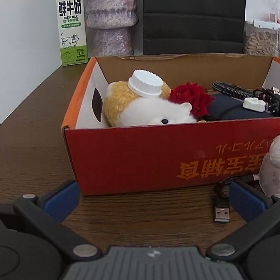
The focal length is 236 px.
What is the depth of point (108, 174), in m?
0.187
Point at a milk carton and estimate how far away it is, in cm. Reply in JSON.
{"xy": [71, 24], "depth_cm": 53.8}
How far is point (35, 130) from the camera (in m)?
0.305
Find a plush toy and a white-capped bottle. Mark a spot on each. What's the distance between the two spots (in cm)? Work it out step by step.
Plush toy: at (144, 112), depth ≈ 24.4 cm
White-capped bottle: at (146, 83), depth ≈ 25.5 cm
Difference across the image ≈ 3.2 cm
Depth difference = 25.5 - 24.4 = 1.1 cm
Distance = √(difference across the image² + depth difference²) = √(3.2² + 1.1²) = 3.4 cm
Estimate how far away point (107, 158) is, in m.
0.177
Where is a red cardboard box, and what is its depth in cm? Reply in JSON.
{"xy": [157, 156], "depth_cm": 18.2}
